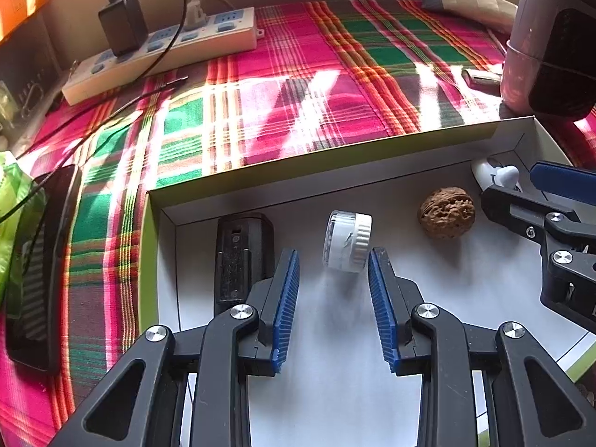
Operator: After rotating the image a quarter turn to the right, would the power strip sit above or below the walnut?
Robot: above
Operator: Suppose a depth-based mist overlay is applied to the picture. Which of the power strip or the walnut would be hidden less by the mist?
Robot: the walnut
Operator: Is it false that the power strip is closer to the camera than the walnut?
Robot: yes
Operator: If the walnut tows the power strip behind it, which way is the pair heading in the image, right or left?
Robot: right
